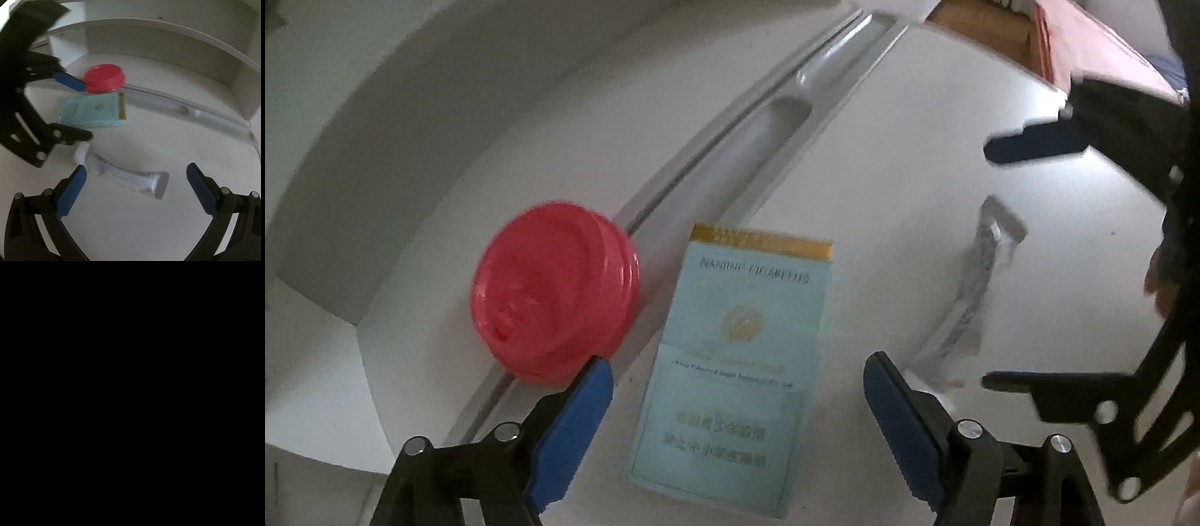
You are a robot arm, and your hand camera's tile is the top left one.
The tube at (127, 176) sits five inches from the camera.
The image puts the point at (185, 168) at a depth of five inches.
The distance separating the tube at (127, 176) and the point at (77, 94) is roughly six inches.
Checking the point at (173, 142) against the point at (77, 94), the one with less depth is the point at (173, 142).
The 3D distance between the point at (130, 177) and the point at (137, 58) comes to twelve inches.
In this photo, of the point at (169, 180) and the point at (137, 58), the more distant one is the point at (137, 58).
The point at (154, 170) has a depth from the camera of five inches.
Relative to the camera, the point at (130, 177) sits at a depth of five inches.
